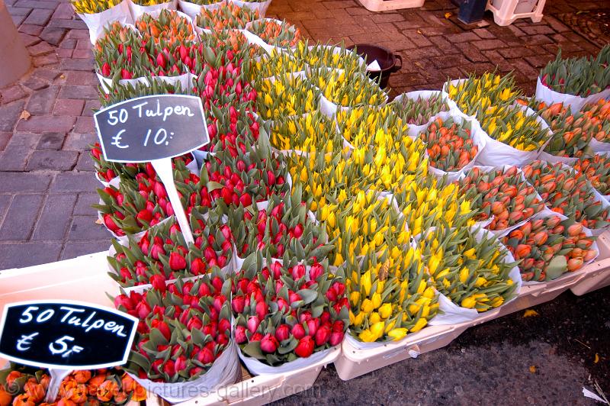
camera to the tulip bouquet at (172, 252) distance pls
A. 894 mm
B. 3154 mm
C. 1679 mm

A

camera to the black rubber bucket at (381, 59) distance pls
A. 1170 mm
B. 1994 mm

B

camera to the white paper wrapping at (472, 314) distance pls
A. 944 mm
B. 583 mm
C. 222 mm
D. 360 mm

A

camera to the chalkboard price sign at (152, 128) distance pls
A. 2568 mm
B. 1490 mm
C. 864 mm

C

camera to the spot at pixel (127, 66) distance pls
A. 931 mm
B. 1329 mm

B

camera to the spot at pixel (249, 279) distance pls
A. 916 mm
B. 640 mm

A

